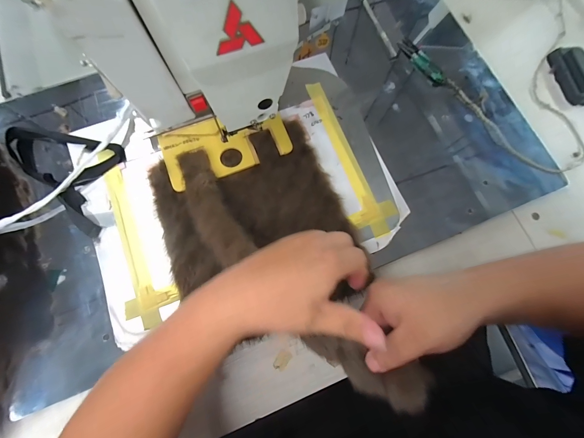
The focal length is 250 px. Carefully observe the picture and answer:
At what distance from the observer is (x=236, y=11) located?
0.566 feet

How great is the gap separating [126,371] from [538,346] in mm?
784

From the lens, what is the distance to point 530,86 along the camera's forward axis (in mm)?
451

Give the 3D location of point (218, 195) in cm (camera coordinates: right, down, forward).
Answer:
(-9.6, -3.1, 33.1)

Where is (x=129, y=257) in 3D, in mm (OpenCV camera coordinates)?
(-223, 53, 346)

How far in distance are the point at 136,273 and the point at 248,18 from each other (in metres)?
0.324

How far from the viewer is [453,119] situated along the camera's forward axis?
0.409 metres

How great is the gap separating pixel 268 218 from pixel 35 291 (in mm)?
384

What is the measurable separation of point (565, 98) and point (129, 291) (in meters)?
0.763

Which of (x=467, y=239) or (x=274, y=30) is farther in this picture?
(x=467, y=239)

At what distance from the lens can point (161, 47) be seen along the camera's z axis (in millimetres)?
189

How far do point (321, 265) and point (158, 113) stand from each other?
20.8cm

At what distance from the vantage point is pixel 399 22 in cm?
45.7

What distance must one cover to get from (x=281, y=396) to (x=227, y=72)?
1.238ft

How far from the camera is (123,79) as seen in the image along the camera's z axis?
0.638 feet

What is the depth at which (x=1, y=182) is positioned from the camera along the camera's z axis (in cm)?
40.3

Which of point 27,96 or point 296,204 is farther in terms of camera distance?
point 27,96

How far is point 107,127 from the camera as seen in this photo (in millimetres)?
382

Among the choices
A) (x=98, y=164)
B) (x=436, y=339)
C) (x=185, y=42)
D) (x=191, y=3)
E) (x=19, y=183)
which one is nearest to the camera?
(x=191, y=3)

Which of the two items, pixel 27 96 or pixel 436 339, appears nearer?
pixel 436 339

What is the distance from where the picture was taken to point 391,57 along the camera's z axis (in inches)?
17.73

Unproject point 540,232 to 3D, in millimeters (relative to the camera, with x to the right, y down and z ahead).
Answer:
(380, 21, 386)

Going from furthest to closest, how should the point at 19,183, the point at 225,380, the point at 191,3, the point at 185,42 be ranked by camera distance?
the point at 19,183
the point at 225,380
the point at 185,42
the point at 191,3
